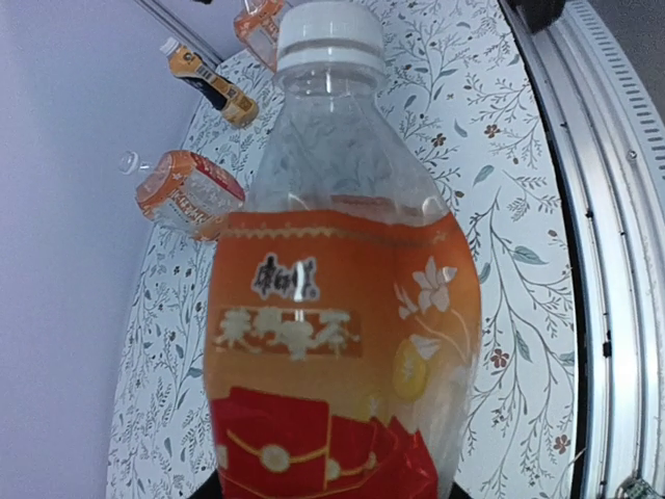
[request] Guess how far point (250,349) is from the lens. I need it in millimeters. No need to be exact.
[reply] 49 mm.
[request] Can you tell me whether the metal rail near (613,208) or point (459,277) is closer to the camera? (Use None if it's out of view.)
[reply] The closer one is point (459,277).
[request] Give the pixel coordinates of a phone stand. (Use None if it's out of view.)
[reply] None
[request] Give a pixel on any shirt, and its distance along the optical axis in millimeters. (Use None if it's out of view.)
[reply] None
